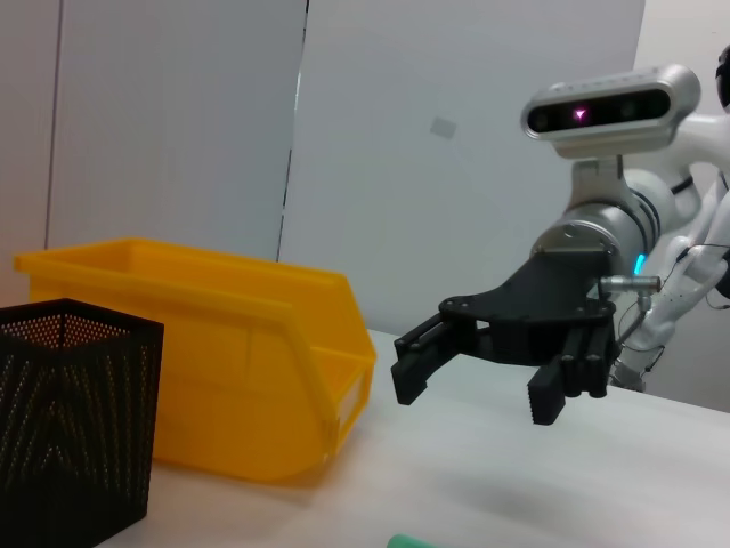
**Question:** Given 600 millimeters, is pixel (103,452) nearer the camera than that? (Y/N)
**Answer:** Y

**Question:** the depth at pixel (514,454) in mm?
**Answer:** ~552 millimeters

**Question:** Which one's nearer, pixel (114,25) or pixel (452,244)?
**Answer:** Pixel (114,25)

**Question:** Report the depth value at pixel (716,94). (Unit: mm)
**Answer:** ~2211 millimeters

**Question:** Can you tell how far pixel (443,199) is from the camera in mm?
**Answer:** ~870 millimeters

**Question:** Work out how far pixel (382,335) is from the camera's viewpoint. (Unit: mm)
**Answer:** ~874 millimeters

